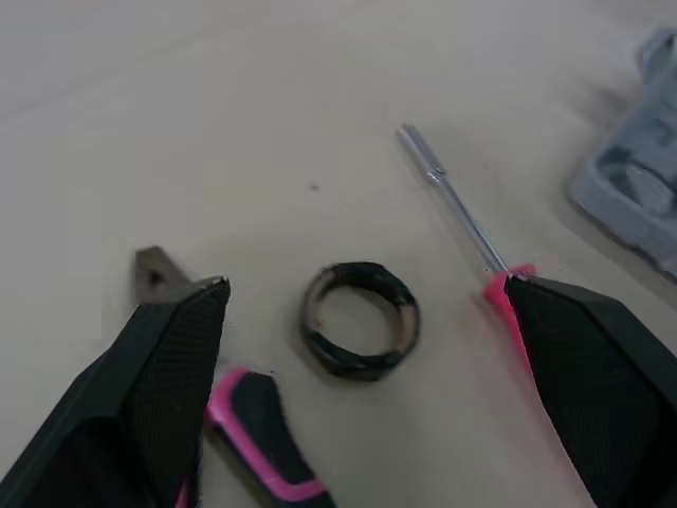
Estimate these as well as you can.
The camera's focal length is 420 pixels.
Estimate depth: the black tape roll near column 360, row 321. 14.9 cm
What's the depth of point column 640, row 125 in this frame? 22.0 cm
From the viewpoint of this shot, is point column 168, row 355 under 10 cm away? yes
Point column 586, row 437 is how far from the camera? 7.1 cm
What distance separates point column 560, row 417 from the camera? 7.8 cm
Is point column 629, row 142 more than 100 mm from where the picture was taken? yes
